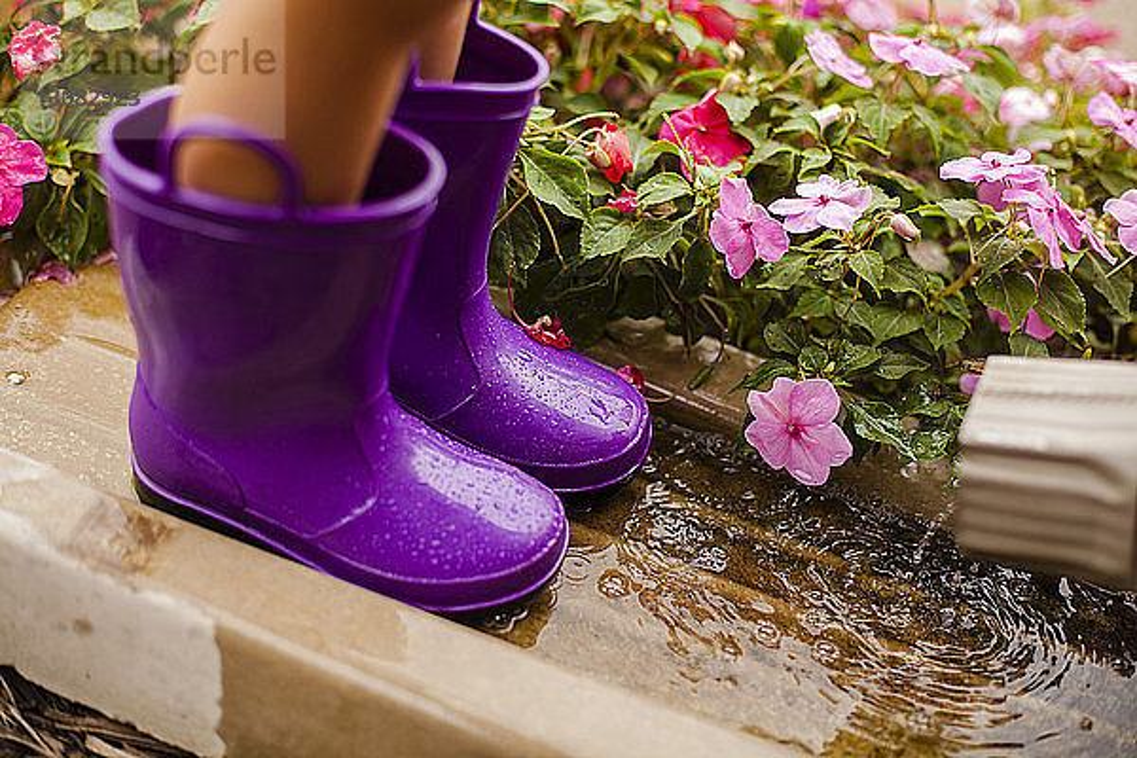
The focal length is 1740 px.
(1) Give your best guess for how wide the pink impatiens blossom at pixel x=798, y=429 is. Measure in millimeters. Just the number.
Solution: 40
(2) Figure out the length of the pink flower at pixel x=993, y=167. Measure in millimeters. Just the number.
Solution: 45
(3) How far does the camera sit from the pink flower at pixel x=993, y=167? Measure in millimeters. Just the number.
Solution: 761
